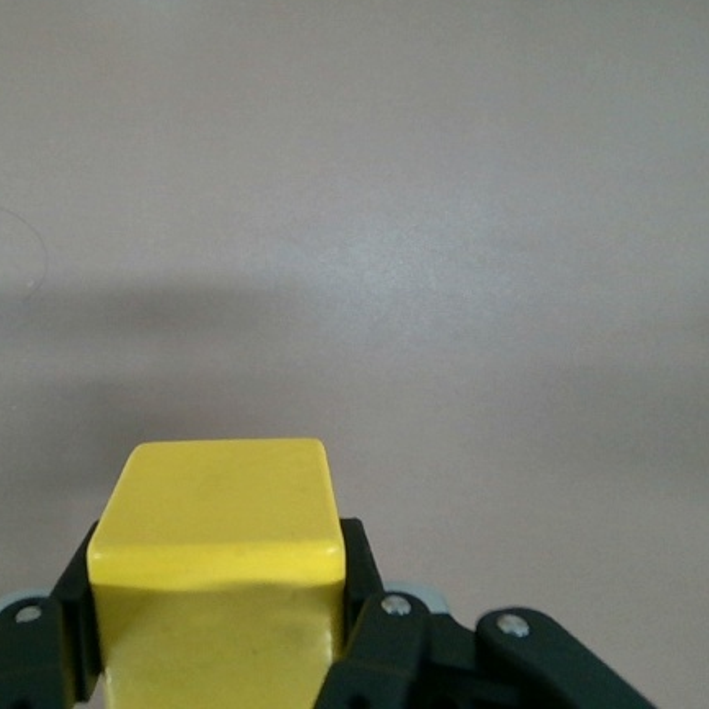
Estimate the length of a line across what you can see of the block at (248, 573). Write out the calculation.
Actual size: about 4.9 cm
Opposite edges: (87, 573), (346, 573)
Size in pixels = 346 - 87 = 259 px
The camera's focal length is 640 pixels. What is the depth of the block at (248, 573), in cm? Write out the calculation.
Depth = focal length * actual size / size in pixels = 640 * 4.9 / 259 = 12.1 cm
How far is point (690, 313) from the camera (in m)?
0.365
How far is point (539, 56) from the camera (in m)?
0.362
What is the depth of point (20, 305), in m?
0.373
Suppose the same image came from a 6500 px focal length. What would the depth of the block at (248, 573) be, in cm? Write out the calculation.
Depth = focal length * actual size / size in pixels = 6500 * 4.9 / 259 = 123.0 cm
